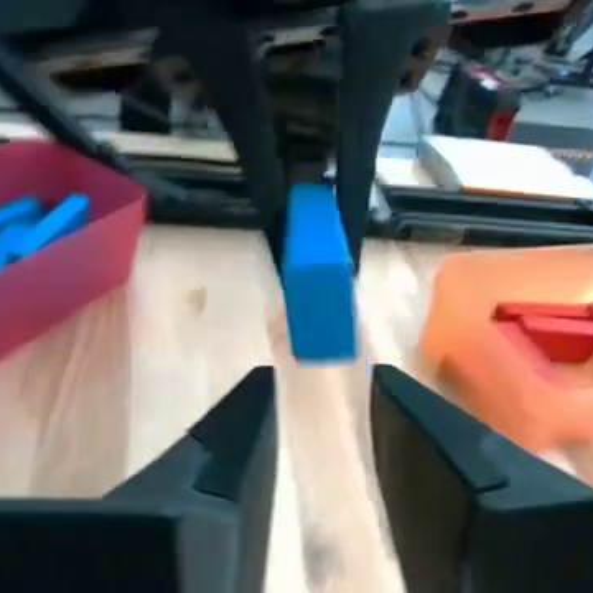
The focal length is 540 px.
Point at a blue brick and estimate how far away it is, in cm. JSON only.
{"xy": [317, 257], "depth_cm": 11.1}
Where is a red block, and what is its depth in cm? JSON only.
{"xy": [565, 338], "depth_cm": 38.1}
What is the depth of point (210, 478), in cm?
6.3
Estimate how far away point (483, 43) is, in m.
0.191
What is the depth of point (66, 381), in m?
0.317
